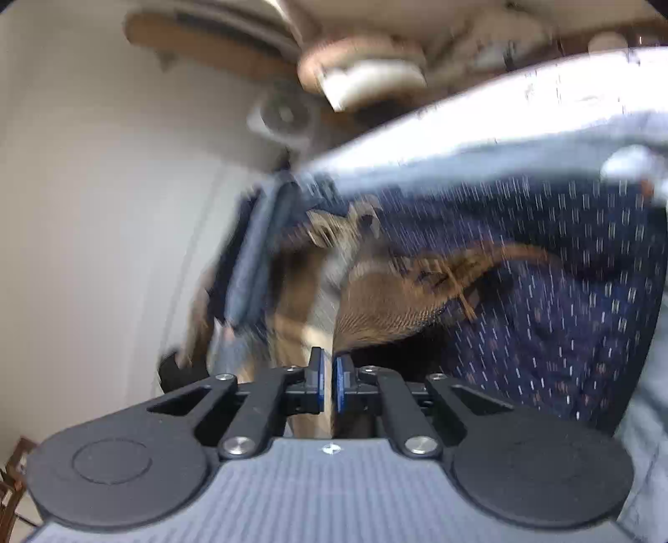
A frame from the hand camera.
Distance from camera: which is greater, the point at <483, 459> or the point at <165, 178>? point at <165, 178>
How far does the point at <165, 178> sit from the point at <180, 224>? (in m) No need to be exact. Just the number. 0.3
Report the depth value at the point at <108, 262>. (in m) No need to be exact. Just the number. 1.5
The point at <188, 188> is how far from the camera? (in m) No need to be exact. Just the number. 1.6
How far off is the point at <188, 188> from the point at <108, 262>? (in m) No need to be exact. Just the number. 0.7
